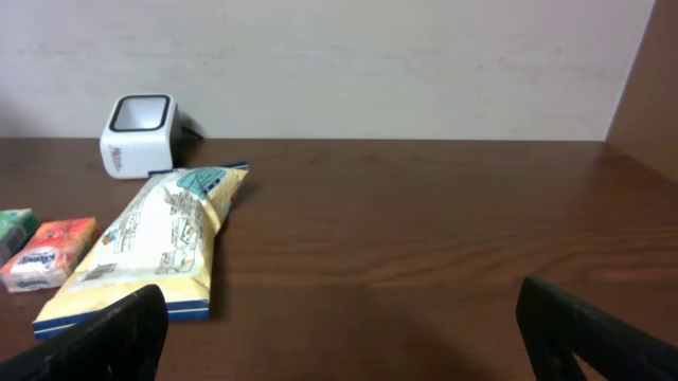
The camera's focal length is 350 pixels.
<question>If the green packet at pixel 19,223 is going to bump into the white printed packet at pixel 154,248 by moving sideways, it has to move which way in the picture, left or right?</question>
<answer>Right</answer>
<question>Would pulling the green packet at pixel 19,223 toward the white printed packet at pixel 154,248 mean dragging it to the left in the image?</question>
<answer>No</answer>
